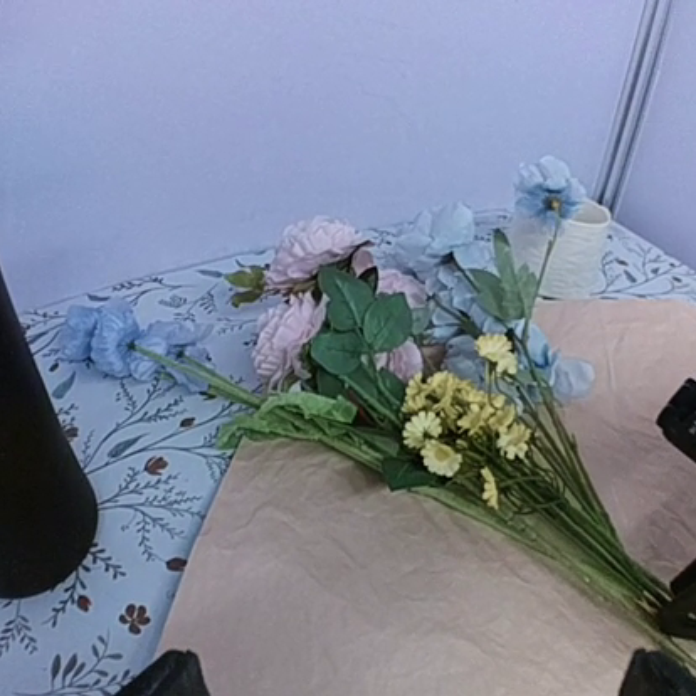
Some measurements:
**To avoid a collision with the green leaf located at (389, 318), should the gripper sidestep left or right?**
right

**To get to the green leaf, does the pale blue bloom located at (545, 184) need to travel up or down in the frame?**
down

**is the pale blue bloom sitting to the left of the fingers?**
no

